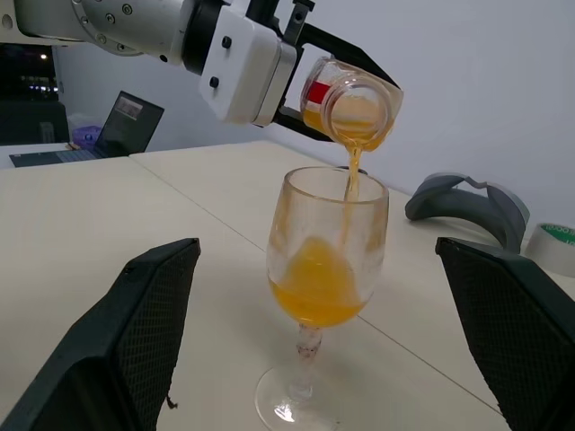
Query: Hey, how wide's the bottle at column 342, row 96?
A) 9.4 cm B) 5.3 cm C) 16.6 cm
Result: B
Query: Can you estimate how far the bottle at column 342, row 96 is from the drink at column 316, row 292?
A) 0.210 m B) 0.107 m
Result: B
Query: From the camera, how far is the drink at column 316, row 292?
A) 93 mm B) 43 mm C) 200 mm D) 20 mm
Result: C
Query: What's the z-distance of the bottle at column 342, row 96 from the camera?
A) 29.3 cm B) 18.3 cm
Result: B
